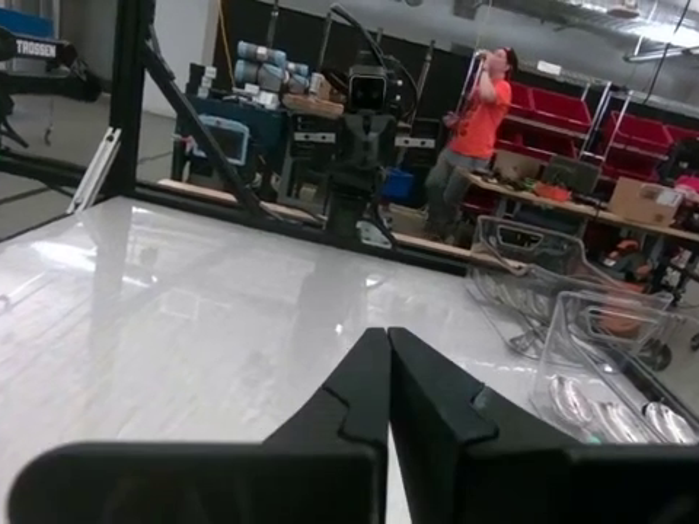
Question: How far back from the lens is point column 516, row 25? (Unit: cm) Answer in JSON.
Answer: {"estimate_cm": 416.8}

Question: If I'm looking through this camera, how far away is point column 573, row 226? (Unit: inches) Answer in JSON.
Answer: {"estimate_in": 122.7}

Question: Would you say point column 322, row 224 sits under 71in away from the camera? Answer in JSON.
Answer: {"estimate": true}

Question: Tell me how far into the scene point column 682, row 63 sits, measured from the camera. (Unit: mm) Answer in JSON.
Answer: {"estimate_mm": 4115}

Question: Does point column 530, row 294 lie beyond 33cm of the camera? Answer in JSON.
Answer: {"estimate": true}

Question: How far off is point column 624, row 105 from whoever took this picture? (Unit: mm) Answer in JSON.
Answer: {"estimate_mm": 3912}

